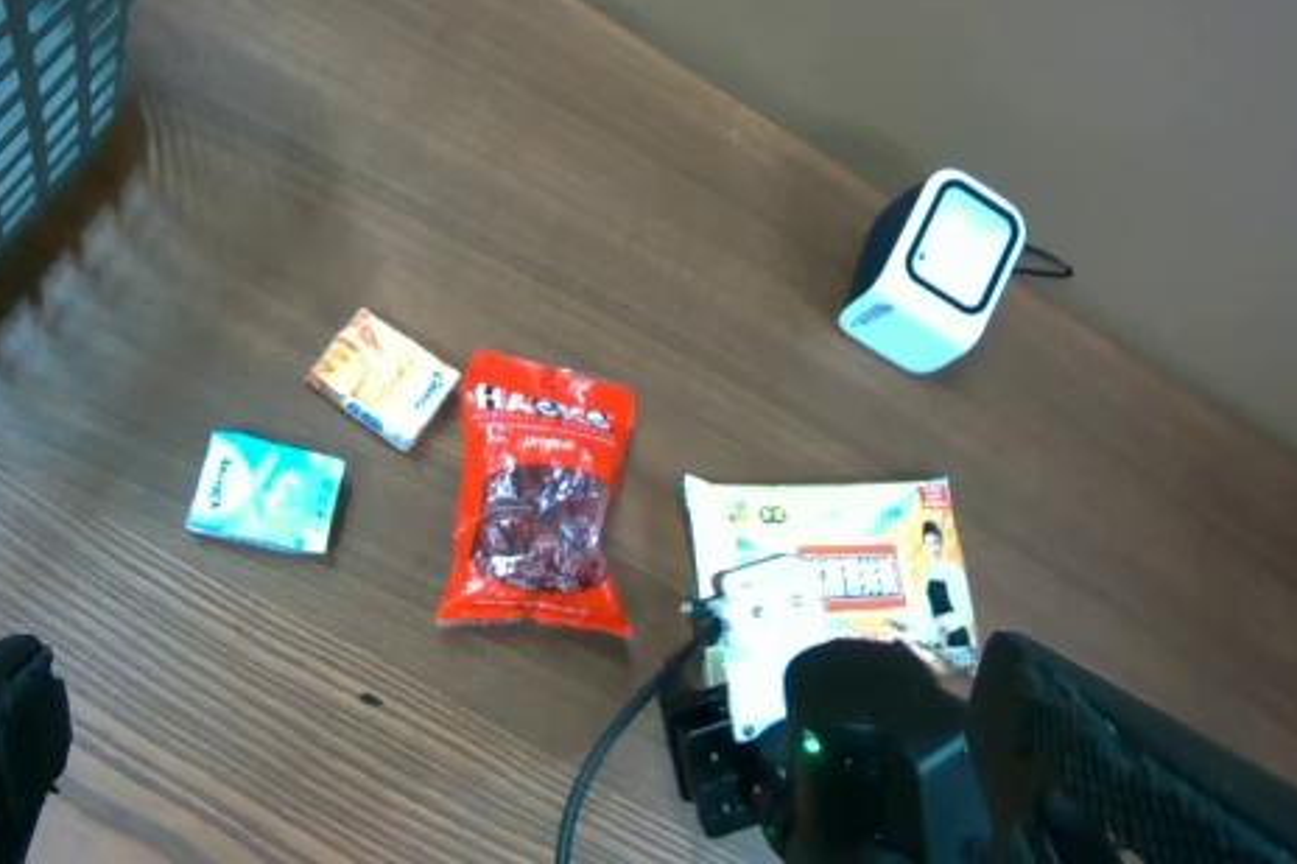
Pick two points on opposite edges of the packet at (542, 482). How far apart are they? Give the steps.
Physical size ≈ 15.6 cm
Endpoints: (534, 619), (550, 368)
Size in pixels = √((550 − 534)² + (619 − 368)²) = 252 px
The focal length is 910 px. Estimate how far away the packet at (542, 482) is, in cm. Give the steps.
Depth = focal length × physical size / size in pixels = 910 × 15.6 / 252 = 56.3 cm
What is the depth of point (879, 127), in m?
0.70
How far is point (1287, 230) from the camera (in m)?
0.63
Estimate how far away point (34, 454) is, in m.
0.48
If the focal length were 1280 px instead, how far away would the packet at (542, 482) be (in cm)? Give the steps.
Depth = focal length × physical size / size in pixels = 1280 × 15.6 / 252 = 79.2 cm
